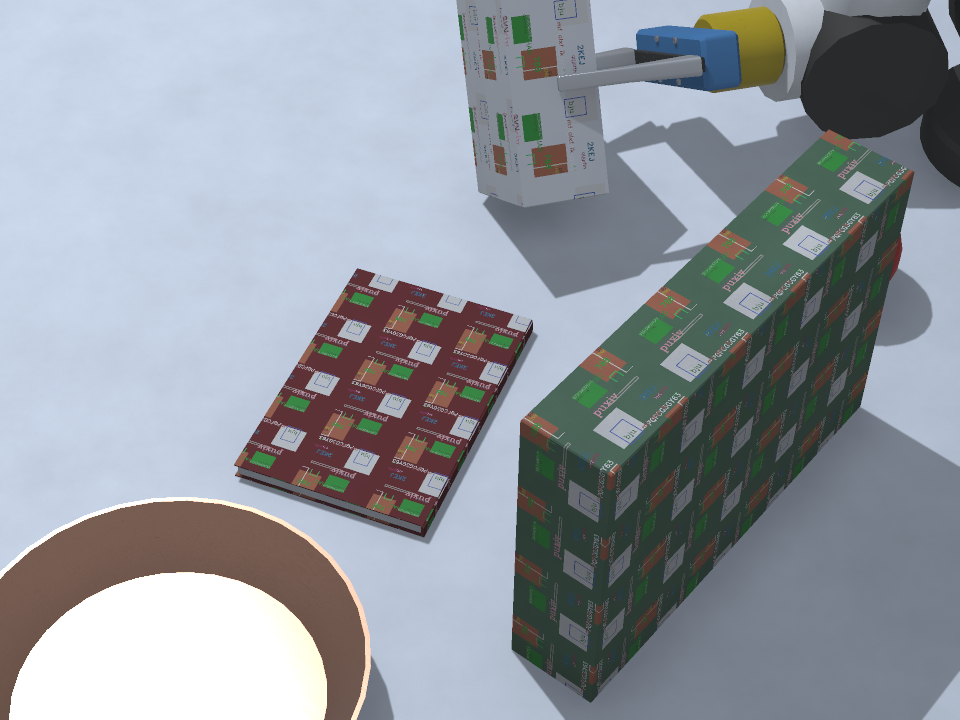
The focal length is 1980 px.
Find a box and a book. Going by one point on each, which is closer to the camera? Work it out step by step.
Box: at (700, 412), depth ≈ 107.6 cm
Book: at (386, 401), depth ≈ 131.5 cm
Depths: 107.6 < 131.5
Closer to the camera: box
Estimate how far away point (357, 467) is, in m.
1.276
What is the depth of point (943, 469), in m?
1.295
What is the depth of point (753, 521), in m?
1.259
